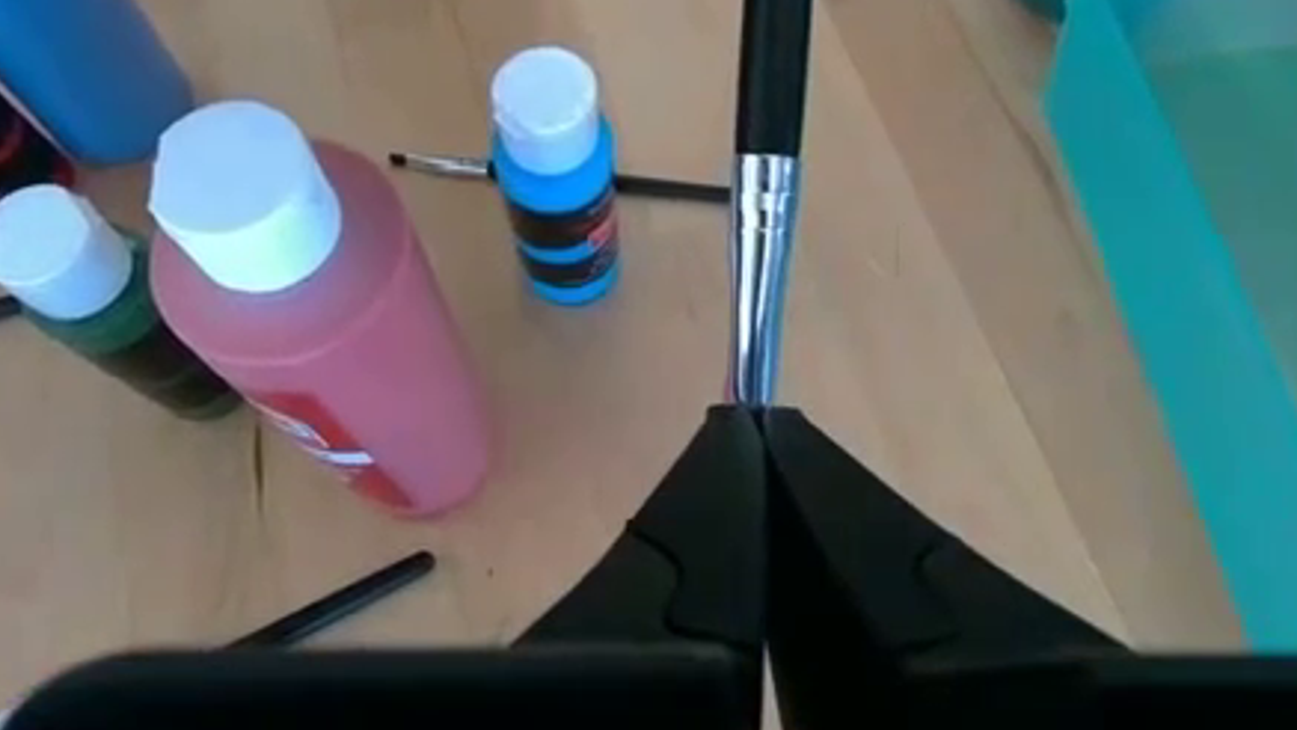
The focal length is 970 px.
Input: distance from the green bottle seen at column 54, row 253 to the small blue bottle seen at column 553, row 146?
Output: Estimated: 12.1 centimetres.
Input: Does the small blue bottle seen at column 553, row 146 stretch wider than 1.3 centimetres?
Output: yes
